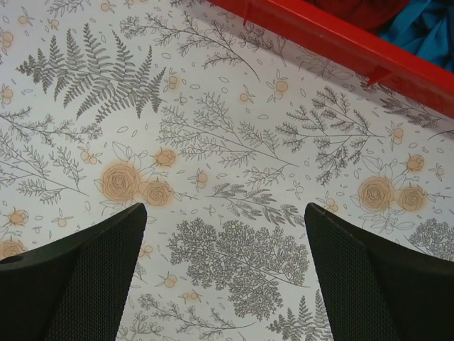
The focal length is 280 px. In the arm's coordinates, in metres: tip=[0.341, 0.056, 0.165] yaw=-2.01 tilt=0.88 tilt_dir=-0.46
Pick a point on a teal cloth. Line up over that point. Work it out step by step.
Teal cloth: pixel (420, 30)
Spot straight below the gripper: (223, 192)
Offset right in the image ≈ 0.201 m
Offset up in the image ≈ 0.167 m
Image right, in the arm's axes = (cos(yaw), sin(yaw)) = (cos(-2.01), sin(-2.01)) = (-0.425, -0.905)
Image up, in the arm's axes = (-sin(yaw), cos(yaw)) = (0.905, -0.425)
Move = offset right × image right + offset up × image up = 0.201 × (-0.425, -0.905) + 0.167 × (0.905, -0.425) = (0.066, -0.253) m
Target = tip + move = (0.341, 0.056) + (0.066, -0.253) = (0.407, -0.197) m
Length of the move = √(0.066² + (-0.253)²) = 0.261 m
Lined up before the move (within 0.02 m)? 0.261 ≥ 0.02, so no
